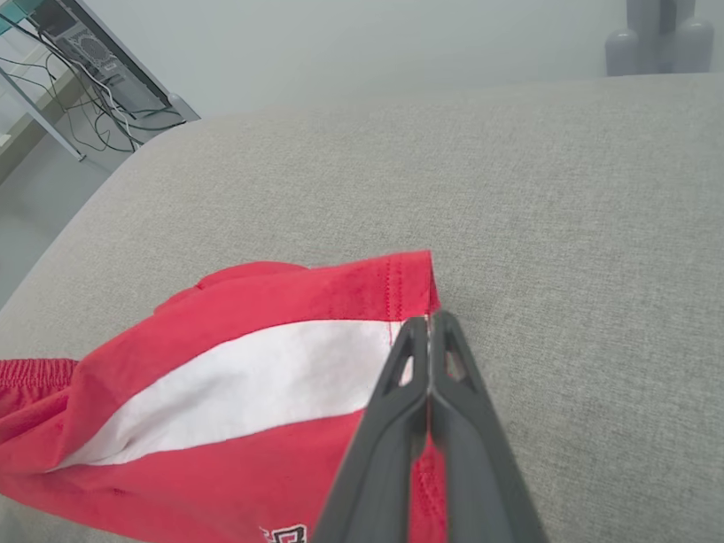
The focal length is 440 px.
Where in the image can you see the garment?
(212, 395)

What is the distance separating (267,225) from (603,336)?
9.82 inches

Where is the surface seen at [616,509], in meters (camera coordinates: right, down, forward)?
(0.090, 0.085, 0.140)

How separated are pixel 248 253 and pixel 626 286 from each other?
25.1cm

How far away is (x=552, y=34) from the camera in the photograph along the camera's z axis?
20.52 inches

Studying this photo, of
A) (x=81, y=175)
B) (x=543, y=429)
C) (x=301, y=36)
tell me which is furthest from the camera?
(x=81, y=175)

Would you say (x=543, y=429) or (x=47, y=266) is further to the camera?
(x=47, y=266)

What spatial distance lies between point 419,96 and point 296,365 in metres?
0.288

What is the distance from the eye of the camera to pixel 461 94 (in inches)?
13.65

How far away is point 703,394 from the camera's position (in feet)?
0.476

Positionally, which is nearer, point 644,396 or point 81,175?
point 644,396

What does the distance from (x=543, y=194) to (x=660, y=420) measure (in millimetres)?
134

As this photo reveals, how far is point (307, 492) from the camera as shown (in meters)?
0.148

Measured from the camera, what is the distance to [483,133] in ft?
0.975

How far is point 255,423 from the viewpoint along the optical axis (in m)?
0.160

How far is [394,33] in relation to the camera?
637 mm

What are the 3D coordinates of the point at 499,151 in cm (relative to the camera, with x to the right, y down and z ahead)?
(8.9, -7.8, 27.7)

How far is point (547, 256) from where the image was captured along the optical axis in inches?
8.32
